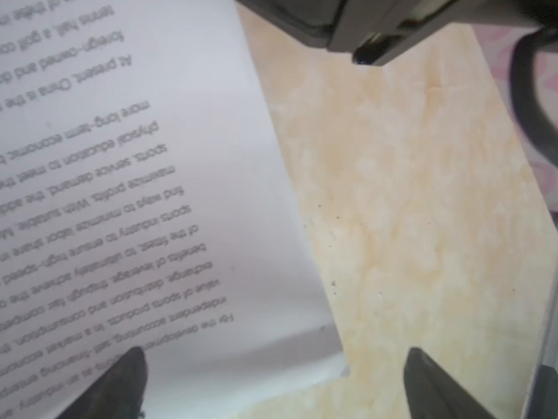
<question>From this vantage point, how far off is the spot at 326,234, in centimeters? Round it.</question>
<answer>18 cm</answer>
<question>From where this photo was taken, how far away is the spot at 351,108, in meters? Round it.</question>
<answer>0.20 m</answer>
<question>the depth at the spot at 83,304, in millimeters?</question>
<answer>101 mm</answer>
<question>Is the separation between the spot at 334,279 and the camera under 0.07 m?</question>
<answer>No</answer>
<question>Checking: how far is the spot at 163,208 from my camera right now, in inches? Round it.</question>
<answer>4 in</answer>
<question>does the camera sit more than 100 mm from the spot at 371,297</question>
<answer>Yes</answer>
